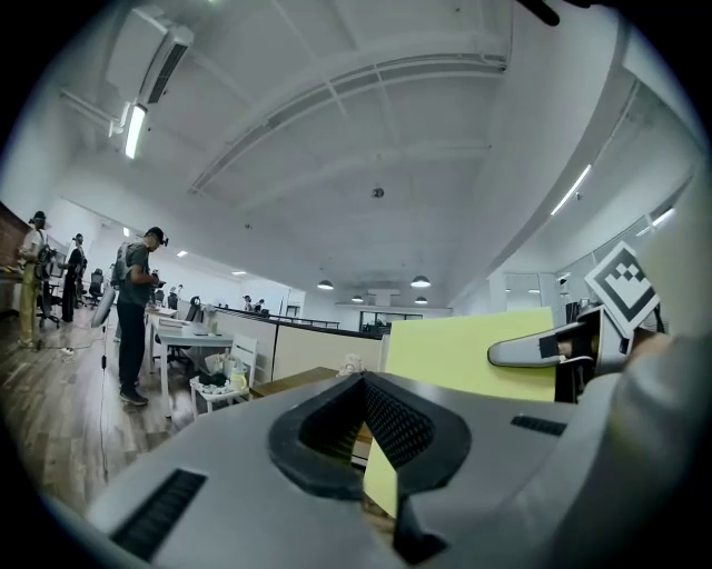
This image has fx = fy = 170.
<question>Depth ordering question: the spot at pixel (423,170) in front of the folder at (466,356) relative to the camera?
A. Yes
B. No</question>
<answer>B</answer>
<question>I need to know: is the spot at pixel (393,198) over 5 metres from the camera?
A. No
B. Yes</question>
<answer>A</answer>
<question>What is the direct line distance between the folder at (466,356) and the spot at pixel (465,195)?
A. 3.60 metres
B. 6.85 metres
C. 1.89 metres
D. 13.02 metres</question>
<answer>A</answer>
<question>What's the range from the camera to the spot at pixel (296,358)?
A. 0.78 metres
B. 1.91 metres
C. 3.00 metres
D. 1.22 metres</question>
<answer>D</answer>
<question>Based on this photo, what's the distance between the spot at pixel (258,143) and the spot at pixel (264,205)?
A. 7.41 metres
B. 1.68 metres
C. 15.57 metres
D. 3.53 metres</question>
<answer>B</answer>
<question>In three-dimensional space, how far apart are the spot at pixel (423,170) and the spot at pixel (393,198)?
A. 0.84 metres
B. 0.48 metres</question>
<answer>A</answer>
